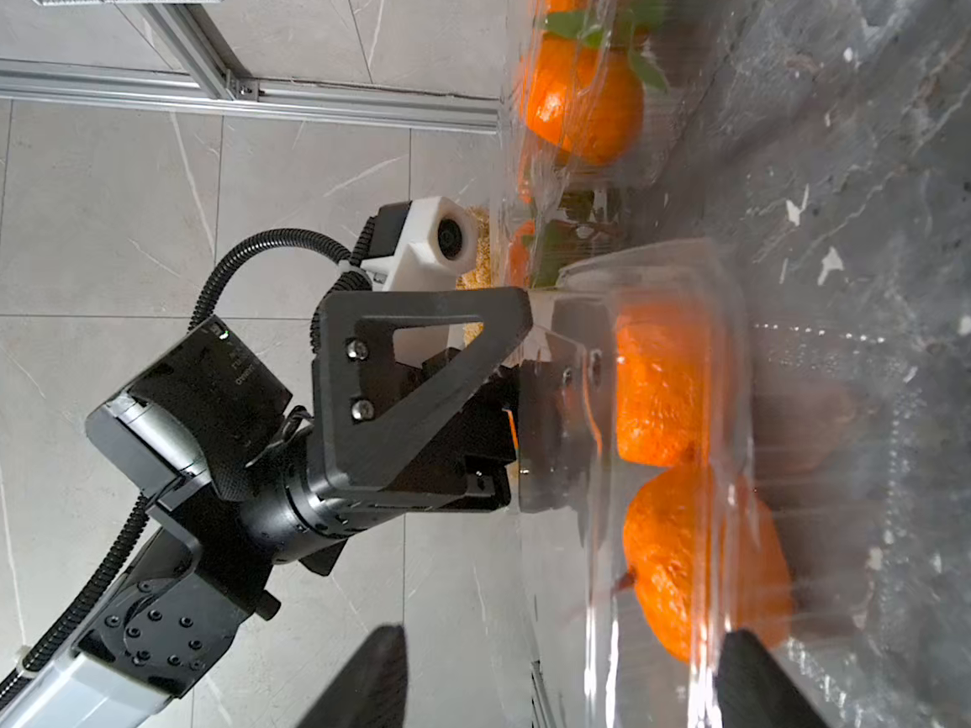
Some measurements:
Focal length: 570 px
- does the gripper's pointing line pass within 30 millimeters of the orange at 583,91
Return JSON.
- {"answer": false}
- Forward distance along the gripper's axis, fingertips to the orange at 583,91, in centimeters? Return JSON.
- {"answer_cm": 16.2}
